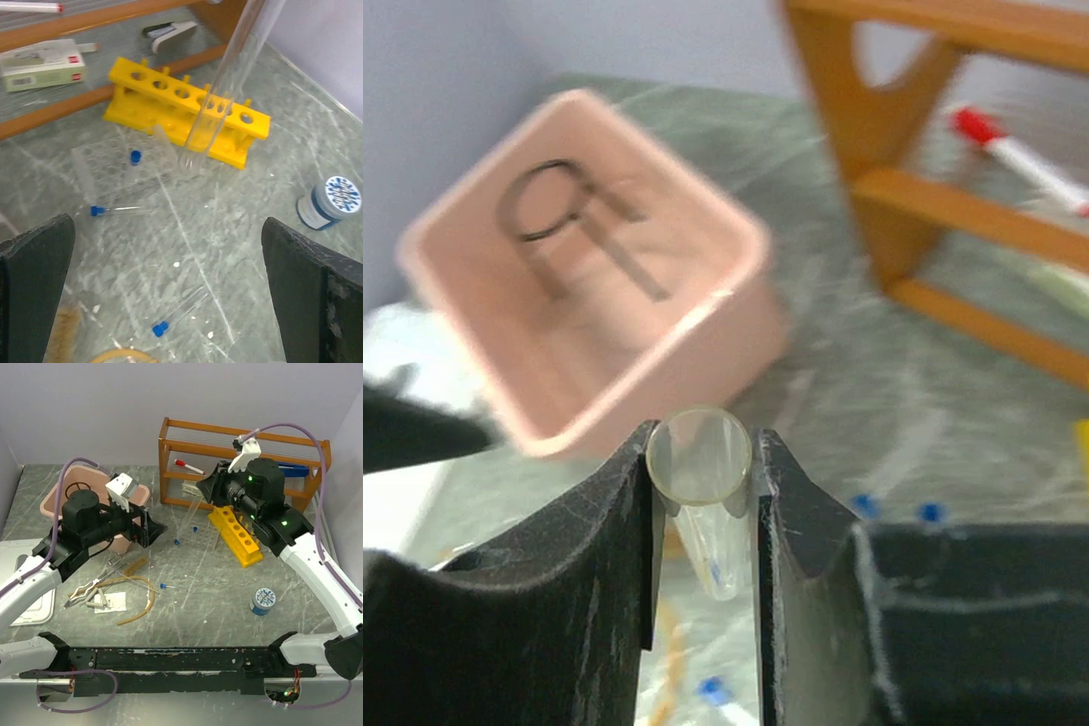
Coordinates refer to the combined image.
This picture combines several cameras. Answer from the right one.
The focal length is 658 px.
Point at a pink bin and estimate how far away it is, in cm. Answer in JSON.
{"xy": [605, 325], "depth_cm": 62.9}
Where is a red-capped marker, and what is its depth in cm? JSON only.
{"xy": [1021, 160], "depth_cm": 36.2}
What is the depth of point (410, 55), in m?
0.716
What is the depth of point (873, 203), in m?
0.432
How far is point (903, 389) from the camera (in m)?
0.501
